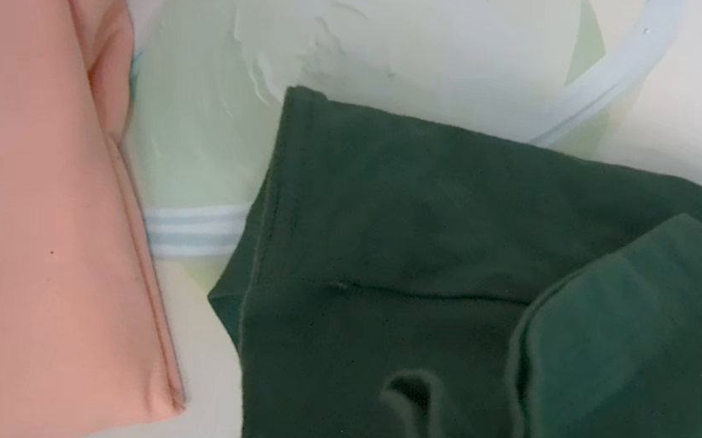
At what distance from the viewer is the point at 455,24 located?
22.8 cm

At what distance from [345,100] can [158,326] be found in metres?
0.111

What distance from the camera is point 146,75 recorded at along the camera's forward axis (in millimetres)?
262

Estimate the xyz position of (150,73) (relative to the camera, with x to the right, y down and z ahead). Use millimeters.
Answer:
(-78, -57, 262)

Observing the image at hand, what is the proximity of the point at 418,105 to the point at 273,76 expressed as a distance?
6.1cm

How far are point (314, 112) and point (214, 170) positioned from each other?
5.4 cm

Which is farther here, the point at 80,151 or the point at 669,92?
the point at 80,151

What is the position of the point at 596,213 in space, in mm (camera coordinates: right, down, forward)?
(89, -2, 193)

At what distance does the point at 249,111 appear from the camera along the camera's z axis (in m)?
0.250

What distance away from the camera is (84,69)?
0.244 m

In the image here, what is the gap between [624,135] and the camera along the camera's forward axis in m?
0.210

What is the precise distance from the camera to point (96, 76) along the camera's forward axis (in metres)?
0.254

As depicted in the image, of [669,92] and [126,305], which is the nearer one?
[669,92]

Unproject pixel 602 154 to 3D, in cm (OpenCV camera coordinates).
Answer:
(10.1, -2.5, 21.2)

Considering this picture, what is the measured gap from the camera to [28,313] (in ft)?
0.791

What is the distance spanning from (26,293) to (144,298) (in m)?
0.036

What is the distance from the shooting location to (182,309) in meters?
0.257

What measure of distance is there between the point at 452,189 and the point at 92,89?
146mm

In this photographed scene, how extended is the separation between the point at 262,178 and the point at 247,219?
0.017m

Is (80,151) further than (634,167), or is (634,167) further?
(80,151)

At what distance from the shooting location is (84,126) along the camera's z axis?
241 millimetres
